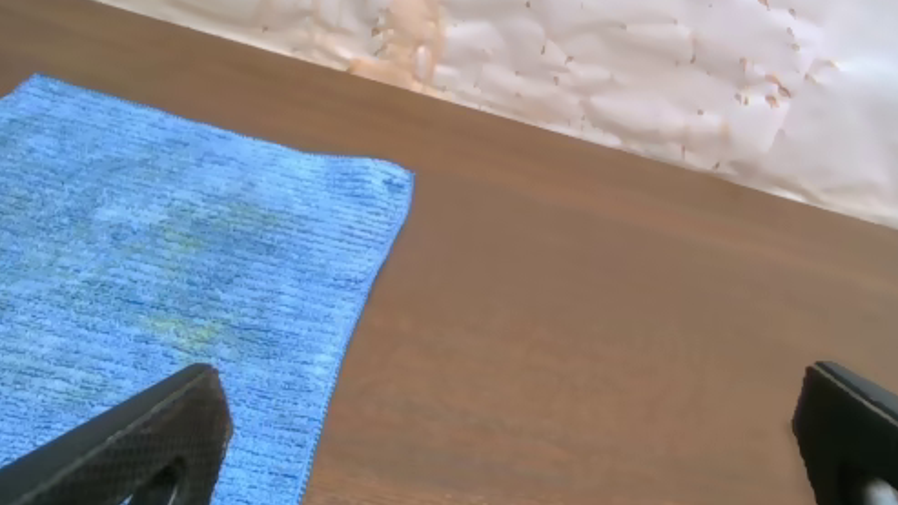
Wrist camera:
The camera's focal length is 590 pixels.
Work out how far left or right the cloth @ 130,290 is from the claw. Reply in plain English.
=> Centering the tool tip on the cloth @ 130,290 calls for a sideways translation of 198 mm to the left.
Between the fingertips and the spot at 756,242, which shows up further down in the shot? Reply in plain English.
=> In the shot, the fingertips appear further down.
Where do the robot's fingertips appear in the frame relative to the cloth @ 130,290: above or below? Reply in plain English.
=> The robot's fingertips appear below the cloth @ 130,290 in the frame.
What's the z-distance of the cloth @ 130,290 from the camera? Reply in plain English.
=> The cloth @ 130,290 has a depth from the camera of 299 mm.
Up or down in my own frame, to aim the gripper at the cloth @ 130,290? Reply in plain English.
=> To aim directly at the cloth @ 130,290, the end effector must shift, in its own frame, down.
